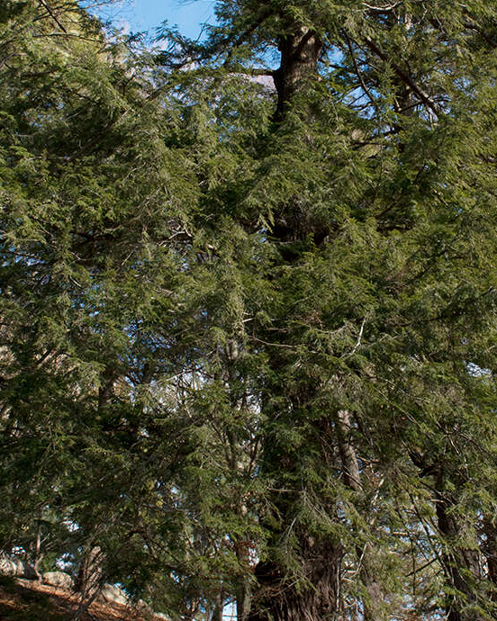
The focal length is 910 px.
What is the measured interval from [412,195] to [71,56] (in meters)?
3.50

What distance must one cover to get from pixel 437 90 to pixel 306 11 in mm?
1678

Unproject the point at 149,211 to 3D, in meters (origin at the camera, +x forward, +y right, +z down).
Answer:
(6.75, -0.72, -0.74)

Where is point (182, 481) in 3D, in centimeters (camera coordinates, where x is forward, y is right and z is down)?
(595, -41, 107)

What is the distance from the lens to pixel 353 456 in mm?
6524

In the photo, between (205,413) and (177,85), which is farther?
(177,85)

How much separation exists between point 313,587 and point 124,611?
13766mm

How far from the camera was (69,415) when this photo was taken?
6413 millimetres

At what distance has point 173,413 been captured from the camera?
6.49m

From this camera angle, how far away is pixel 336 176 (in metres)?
7.17

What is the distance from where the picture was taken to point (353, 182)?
7116mm

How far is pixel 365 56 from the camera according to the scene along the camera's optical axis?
912 centimetres

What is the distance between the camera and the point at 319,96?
762 centimetres

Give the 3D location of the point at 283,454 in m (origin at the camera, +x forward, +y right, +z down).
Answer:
(6.23, 0.24, 0.95)

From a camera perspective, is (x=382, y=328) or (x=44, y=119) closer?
(x=382, y=328)

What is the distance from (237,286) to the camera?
20.3 feet

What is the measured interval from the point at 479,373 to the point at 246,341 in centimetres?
183

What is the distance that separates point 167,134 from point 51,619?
149 inches

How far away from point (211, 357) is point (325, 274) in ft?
3.24

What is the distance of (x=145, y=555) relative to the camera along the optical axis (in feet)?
19.6

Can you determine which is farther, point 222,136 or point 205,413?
point 222,136
